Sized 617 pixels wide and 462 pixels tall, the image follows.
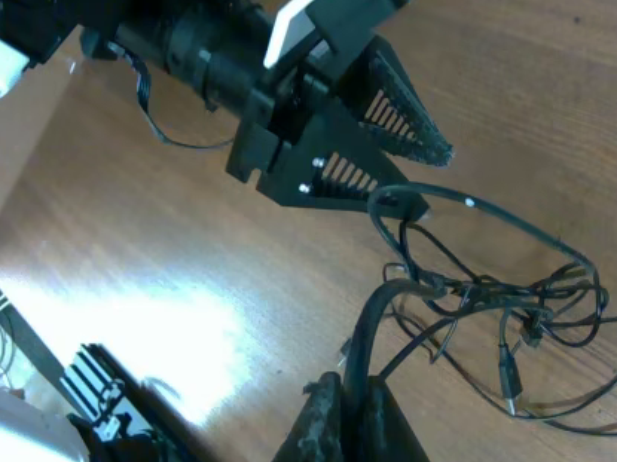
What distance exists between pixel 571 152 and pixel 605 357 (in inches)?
7.53

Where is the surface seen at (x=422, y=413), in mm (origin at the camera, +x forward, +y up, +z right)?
(465, -179, 113)

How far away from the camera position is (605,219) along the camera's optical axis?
0.413 m

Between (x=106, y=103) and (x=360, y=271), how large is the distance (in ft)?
1.791

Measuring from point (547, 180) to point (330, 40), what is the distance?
12.72 inches

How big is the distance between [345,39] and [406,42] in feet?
1.256

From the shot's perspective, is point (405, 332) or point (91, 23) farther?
point (405, 332)

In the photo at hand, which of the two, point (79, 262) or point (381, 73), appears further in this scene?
point (79, 262)

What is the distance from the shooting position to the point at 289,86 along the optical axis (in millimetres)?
225

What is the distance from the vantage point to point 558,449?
0.399 m

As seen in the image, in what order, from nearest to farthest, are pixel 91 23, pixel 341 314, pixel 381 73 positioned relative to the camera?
pixel 91 23, pixel 381 73, pixel 341 314

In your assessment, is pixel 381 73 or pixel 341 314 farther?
pixel 341 314

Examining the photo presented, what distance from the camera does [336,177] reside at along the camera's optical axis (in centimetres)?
26.1

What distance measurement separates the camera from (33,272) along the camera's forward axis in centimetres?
82.3

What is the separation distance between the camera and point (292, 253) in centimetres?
57.9

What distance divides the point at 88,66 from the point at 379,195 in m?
0.794

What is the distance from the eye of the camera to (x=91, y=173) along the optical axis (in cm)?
80.2

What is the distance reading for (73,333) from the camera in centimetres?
74.5

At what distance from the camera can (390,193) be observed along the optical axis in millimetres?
248

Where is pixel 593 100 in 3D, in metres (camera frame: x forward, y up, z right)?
(0.437, 0.127, 0.276)

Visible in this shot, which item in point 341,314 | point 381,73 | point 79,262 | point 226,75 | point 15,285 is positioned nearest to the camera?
point 226,75

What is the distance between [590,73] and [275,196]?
0.376m

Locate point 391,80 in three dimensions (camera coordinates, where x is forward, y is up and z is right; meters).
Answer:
(0.265, 0.084, 0.047)
